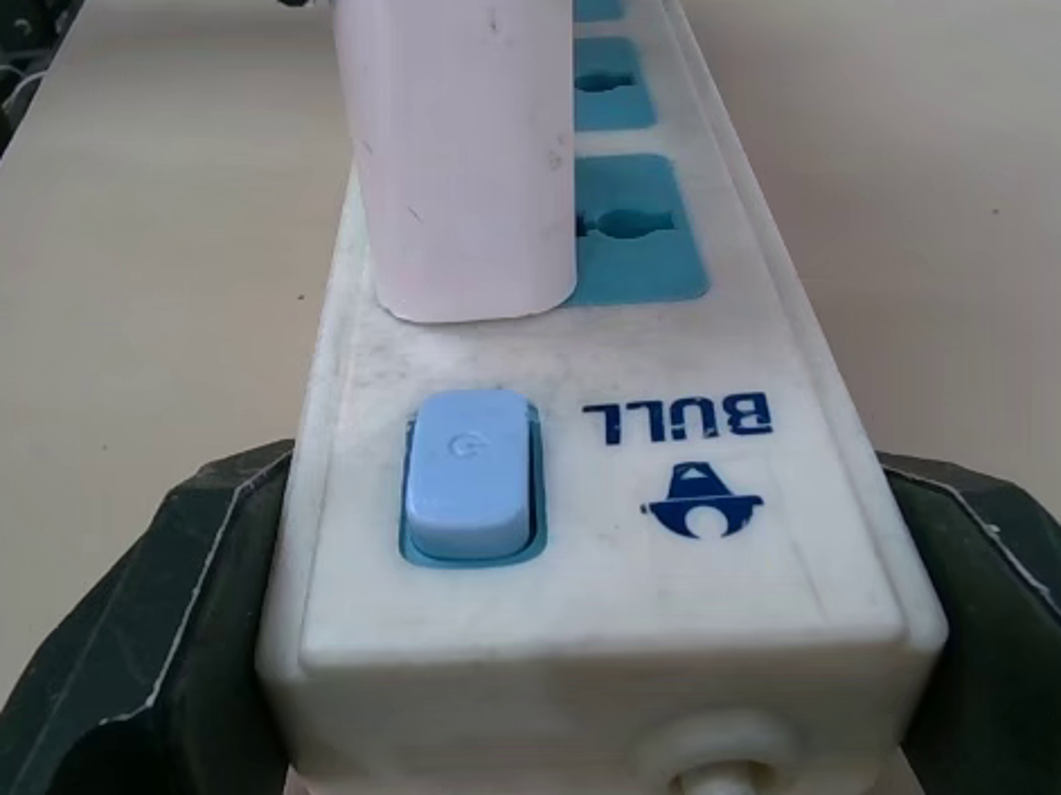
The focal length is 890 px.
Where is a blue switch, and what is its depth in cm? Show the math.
Pixel: (469, 474)
Endpoints: (408, 475), (530, 475)
Size in the image = 530 - 408 = 122 px
Actual size ≈ 1.1 cm
Depth = focal length · actual size / size in the image = 890 · 1.1 / 122 = 8.0 cm
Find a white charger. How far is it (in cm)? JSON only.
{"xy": [460, 73], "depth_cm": 8.0}
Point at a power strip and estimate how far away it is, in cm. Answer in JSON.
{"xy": [584, 507], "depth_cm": 7.9}
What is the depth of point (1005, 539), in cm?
6.8
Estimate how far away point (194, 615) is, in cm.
6.3
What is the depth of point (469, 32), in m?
0.078
